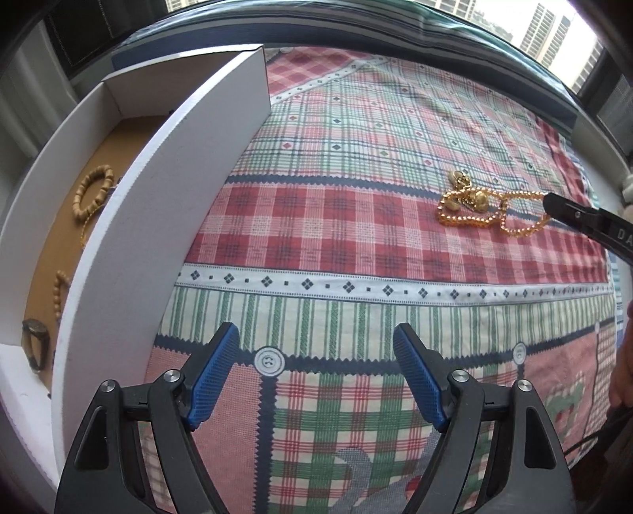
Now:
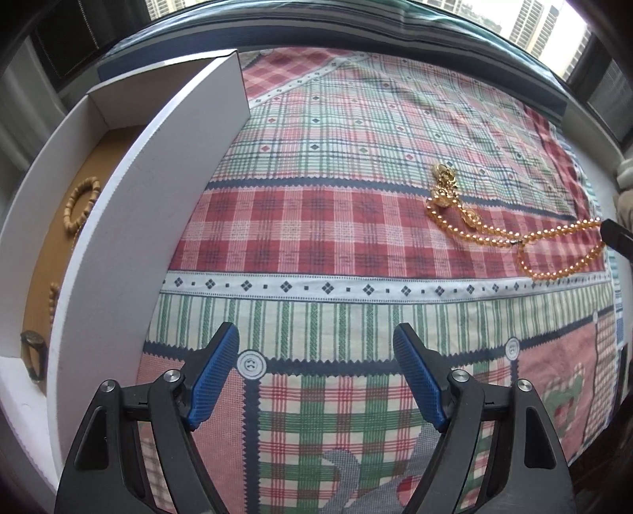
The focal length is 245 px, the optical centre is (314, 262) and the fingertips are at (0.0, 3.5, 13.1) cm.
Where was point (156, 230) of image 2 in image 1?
[176, 221]
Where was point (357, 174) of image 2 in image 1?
[378, 176]
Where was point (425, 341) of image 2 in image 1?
[438, 342]
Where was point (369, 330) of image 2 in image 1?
[387, 330]
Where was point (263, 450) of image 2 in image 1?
[277, 448]
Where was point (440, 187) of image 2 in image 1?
[457, 194]
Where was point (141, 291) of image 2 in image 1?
[156, 283]
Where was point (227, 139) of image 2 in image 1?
[248, 134]
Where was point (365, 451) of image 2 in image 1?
[378, 450]
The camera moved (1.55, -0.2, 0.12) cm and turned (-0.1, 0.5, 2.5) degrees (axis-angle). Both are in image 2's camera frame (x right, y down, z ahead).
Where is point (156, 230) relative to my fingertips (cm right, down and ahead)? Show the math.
In image 1: (176, 221)
Lens distortion: too large to triangulate
Depth: about 16.5 cm
Right of the camera: about -12.6 cm
Down from the camera: about -2.5 cm
From the fingertips = (right, down, depth) - fingertips = (-12.6, -2.5, 16.5) - (0.0, 3.5, 13.1) = (-12.6, -6.0, 3.4) cm
Between the fingers? no
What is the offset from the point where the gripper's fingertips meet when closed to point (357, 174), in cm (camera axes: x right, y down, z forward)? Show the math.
In image 1: (378, 176)
Lens distortion: too large to triangulate
Depth: about 22.4 cm
Right of the camera: about 4.2 cm
Down from the camera: about -8.5 cm
From the fingertips = (right, down, depth) - fingertips = (4.2, -8.5, 22.4) - (0.0, 3.5, 13.1) = (4.2, -12.0, 9.3) cm
Between the fingers? no
